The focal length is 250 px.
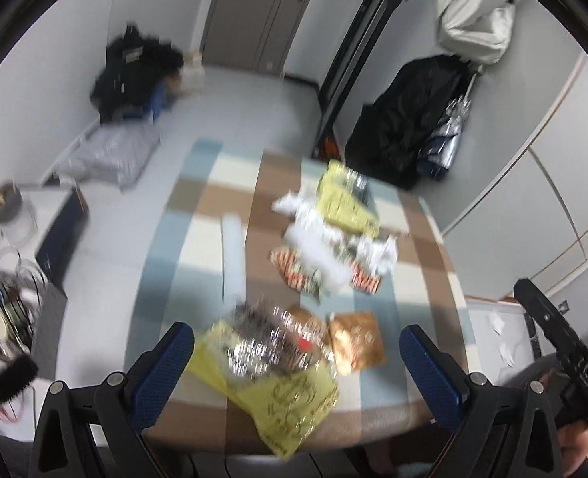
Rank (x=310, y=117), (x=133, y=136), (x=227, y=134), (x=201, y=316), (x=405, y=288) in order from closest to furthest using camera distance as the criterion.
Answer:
(x=201, y=316) < (x=405, y=288) < (x=133, y=136) < (x=227, y=134) < (x=310, y=117)

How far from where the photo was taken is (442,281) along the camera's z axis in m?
0.329

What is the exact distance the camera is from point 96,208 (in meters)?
0.651

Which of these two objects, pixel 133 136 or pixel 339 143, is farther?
pixel 339 143

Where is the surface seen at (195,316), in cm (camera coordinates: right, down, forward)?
(-8.5, 6.6, 19.5)

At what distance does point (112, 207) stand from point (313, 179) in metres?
0.725

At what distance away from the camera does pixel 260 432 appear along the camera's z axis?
149mm

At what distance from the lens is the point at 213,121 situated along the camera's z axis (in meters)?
1.188

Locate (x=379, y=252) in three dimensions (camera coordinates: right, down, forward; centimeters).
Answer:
(10.1, 1.5, 27.9)

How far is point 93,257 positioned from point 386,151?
33.91 inches

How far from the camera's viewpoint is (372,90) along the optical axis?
91.1cm

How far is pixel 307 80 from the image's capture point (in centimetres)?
210.3

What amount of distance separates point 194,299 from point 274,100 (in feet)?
5.853

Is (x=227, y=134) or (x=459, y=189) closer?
(x=459, y=189)

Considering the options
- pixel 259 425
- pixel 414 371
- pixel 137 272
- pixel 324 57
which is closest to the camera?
pixel 414 371

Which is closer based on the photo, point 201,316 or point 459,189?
point 201,316

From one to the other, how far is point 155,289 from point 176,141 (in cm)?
103.0

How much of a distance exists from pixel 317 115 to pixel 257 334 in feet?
5.806

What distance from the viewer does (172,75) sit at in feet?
3.020

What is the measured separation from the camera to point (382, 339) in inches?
9.46

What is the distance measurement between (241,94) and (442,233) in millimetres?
1621

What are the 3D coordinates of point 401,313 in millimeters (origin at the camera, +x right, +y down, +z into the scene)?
(131, 89, 270)

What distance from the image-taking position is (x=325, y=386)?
0.179 m
